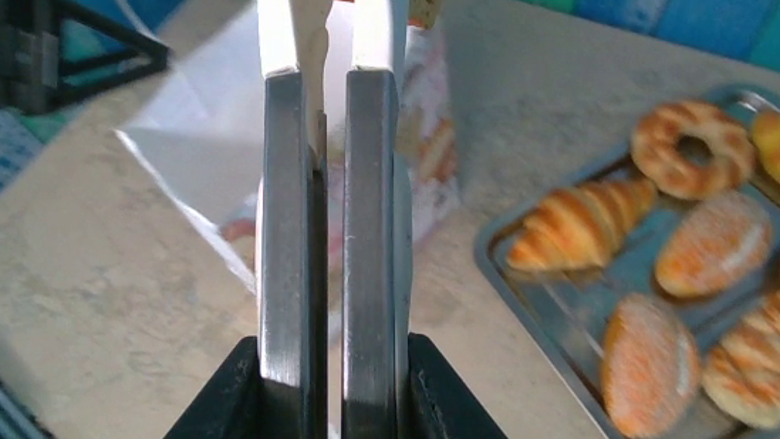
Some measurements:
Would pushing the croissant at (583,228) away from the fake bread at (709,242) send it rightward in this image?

no

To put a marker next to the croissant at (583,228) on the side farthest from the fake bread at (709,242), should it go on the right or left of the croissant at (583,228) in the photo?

left

